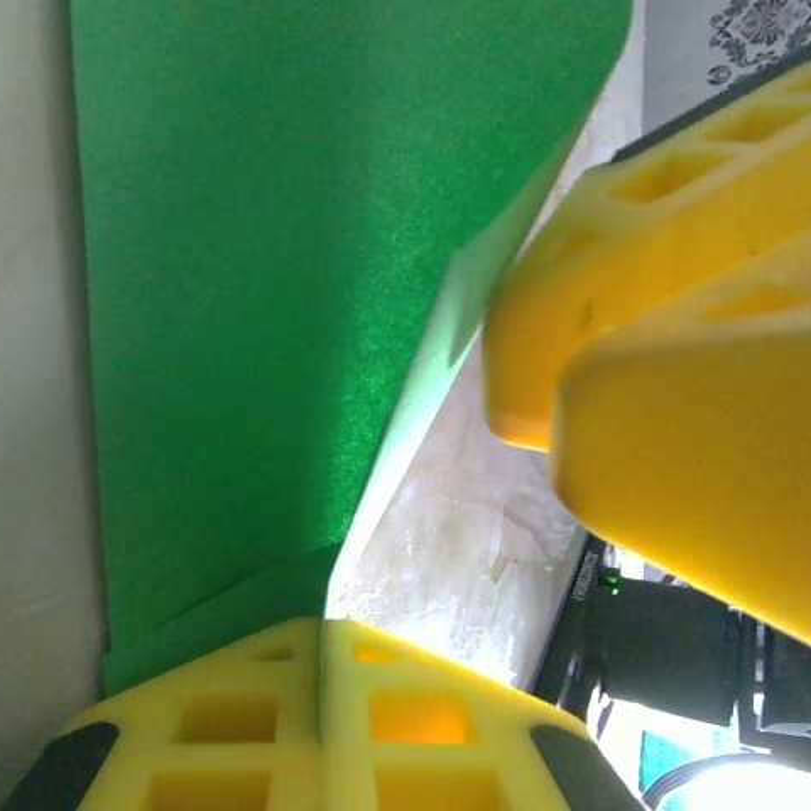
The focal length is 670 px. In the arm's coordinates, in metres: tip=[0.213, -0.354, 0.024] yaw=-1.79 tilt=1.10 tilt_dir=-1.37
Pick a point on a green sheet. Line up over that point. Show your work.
Green sheet: at (276, 254)
Where the gripper would land: (264, 639)
Gap right in the image ≈ -0.006 m
Gap up in the image ≈ 0.055 m
Image right, in the arm's axes = (cos(yaw), sin(yaw)) = (cos(-1.79), sin(-1.79)) = (-0.217, -0.976)
Image up, in the arm's axes = (-sin(yaw), cos(yaw)) = (0.976, -0.217)
Move = gap right × image right + gap up × image up = -0.006 × (-0.217, -0.976) + 0.055 × (0.976, -0.217) = (0.055, -0.006) m
Goal = tip + move = (0.213, -0.354) + (0.055, -0.006) = (0.268, -0.360) m
Length of the move = √(0.055² + (-0.006)²) = 0.055 m
Lined up to begin with (within 0.02 m)? 0.055 ≥ 0.02, so no
